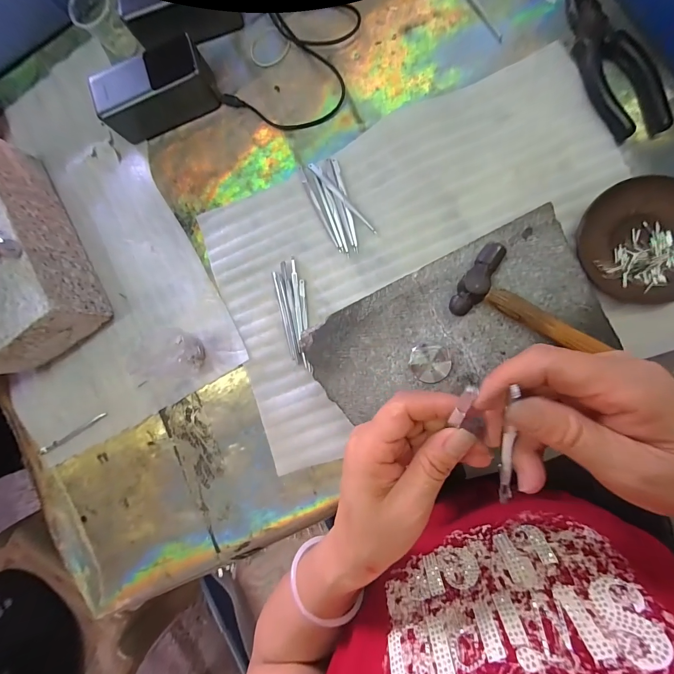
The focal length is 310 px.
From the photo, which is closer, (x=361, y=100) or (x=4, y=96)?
(x=361, y=100)

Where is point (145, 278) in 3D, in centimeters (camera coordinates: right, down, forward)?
(-23.9, -7.4, 39.2)

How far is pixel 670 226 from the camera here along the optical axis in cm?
29.7

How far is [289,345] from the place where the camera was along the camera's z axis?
35.6 cm

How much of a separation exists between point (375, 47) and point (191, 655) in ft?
5.051

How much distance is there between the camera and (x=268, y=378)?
0.357m

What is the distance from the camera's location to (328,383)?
0.293 m

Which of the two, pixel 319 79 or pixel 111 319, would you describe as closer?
pixel 319 79

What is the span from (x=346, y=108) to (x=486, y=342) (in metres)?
0.301

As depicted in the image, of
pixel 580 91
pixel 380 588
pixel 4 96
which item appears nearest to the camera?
pixel 380 588

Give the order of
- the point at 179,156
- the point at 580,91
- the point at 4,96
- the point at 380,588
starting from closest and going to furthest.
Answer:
1. the point at 380,588
2. the point at 580,91
3. the point at 179,156
4. the point at 4,96

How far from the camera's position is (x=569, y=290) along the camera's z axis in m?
0.264

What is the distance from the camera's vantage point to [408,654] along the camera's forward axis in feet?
0.633

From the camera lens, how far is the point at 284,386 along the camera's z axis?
356 millimetres

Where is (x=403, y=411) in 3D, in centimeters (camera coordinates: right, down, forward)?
(3.9, 4.3, 18.2)

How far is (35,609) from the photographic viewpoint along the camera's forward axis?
59.5 centimetres

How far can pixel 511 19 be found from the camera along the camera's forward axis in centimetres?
33.1

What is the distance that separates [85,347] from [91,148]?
250 millimetres

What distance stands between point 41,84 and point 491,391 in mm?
661

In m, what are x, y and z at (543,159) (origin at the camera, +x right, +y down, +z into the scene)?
(0.212, -0.182, 0.322)

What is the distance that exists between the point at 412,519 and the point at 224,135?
0.441 m

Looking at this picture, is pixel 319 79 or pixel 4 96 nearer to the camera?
pixel 319 79

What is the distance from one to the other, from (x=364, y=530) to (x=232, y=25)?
1.805 feet
